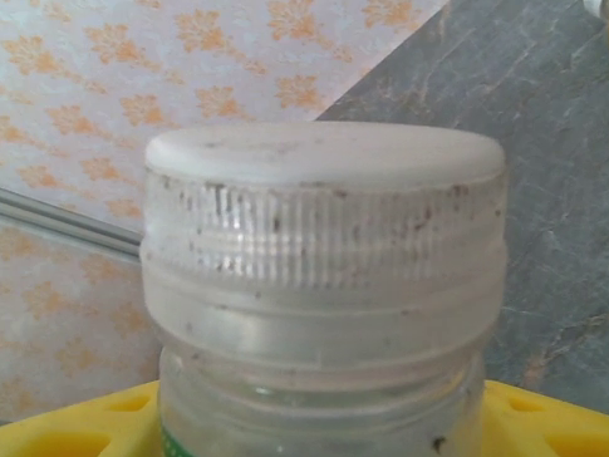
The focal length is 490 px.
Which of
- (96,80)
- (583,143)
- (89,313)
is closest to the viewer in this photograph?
(583,143)

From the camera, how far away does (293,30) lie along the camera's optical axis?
19.23 inches

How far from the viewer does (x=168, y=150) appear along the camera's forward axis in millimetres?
61

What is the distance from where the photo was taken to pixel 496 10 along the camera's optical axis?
392mm

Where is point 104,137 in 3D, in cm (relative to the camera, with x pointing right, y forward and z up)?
(-25.2, 62.8, 11.5)

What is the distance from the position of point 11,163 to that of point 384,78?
1.693 feet

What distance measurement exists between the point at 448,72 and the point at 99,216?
588 millimetres

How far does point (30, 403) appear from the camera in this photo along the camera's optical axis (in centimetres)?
66.4

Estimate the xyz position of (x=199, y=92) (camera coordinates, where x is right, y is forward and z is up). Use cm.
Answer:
(-12.0, 56.0, 15.5)

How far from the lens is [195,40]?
50.3 centimetres

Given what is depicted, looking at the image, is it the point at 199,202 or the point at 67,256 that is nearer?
the point at 199,202

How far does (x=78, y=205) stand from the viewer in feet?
2.49

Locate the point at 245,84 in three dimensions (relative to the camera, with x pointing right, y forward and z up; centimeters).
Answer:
(-6.6, 54.9, 16.1)

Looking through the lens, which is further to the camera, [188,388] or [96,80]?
[96,80]

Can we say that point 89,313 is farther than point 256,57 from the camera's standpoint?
Yes

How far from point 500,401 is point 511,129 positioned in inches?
11.92

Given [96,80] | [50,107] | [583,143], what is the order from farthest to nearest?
1. [50,107]
2. [96,80]
3. [583,143]

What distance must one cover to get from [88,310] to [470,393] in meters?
0.78

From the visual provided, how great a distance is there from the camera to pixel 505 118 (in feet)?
1.14

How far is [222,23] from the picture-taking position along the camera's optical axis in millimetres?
484

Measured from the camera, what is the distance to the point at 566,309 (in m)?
0.27

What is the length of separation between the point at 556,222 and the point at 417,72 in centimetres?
21.8

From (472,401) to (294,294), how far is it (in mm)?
34
